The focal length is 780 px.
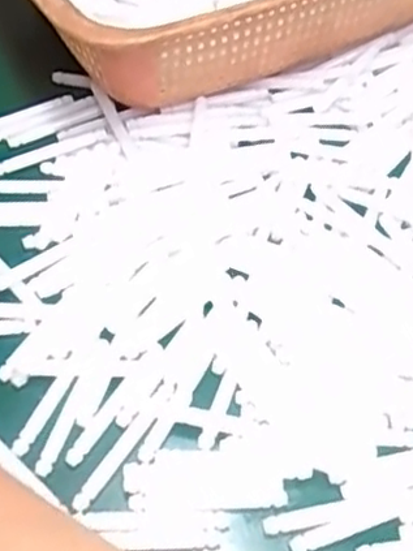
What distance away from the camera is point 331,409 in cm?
32.7

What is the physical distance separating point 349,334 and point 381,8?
0.176 m

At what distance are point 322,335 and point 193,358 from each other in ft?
0.186

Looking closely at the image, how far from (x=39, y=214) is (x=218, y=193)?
0.086 m

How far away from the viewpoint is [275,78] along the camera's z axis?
0.409 meters

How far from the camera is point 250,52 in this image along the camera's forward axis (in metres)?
0.377

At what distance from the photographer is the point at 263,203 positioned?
37.6 centimetres

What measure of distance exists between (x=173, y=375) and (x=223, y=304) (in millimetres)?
40

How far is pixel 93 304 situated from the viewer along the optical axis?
1.133ft

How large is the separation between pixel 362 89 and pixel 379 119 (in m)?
0.021

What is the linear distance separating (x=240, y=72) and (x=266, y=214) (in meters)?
0.077

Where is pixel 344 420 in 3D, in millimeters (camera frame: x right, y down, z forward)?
(56, 58, 325)

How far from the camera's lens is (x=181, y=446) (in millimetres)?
318

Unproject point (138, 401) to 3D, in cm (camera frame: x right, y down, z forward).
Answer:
(-2.7, 5.1, 32.6)

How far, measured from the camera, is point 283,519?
0.306 m

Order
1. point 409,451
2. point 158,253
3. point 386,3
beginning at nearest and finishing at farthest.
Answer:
point 409,451 → point 158,253 → point 386,3

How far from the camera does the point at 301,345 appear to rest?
0.341m

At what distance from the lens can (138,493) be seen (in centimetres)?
30.9

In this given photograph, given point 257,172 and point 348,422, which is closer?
point 348,422

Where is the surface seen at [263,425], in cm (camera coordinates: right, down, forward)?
(2.3, 5.9, 32.3)

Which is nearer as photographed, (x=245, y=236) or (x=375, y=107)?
(x=245, y=236)

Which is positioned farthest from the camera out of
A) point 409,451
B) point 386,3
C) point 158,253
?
point 386,3
